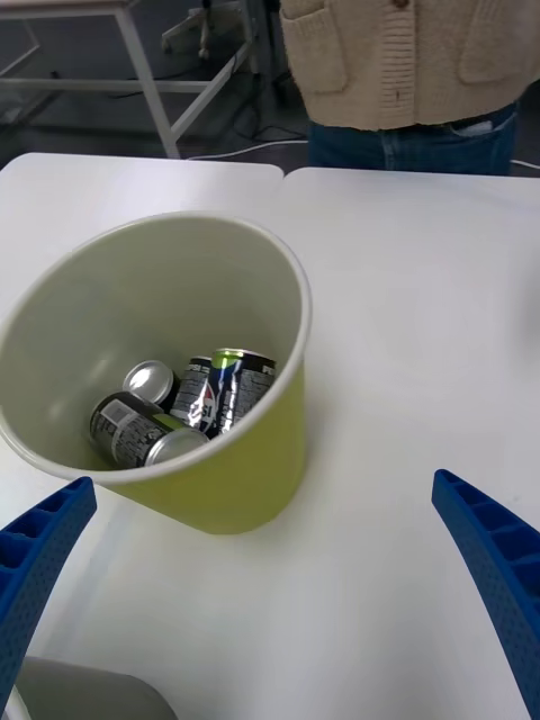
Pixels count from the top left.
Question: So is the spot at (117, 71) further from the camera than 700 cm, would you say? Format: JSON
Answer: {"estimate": false}

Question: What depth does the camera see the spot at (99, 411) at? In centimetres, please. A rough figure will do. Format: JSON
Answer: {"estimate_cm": 35}

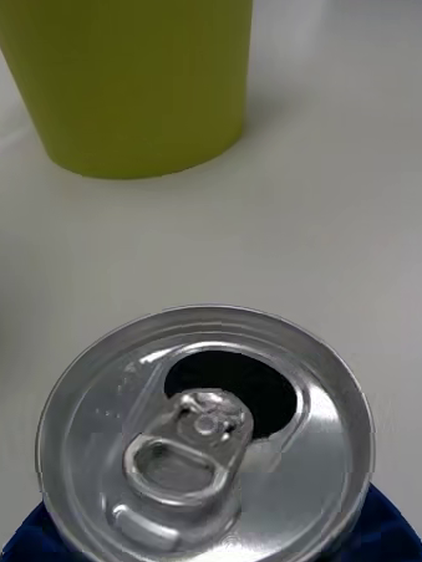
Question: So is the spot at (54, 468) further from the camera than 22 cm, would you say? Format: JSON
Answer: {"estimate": false}

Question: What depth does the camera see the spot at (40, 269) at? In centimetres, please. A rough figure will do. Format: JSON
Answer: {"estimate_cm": 27}

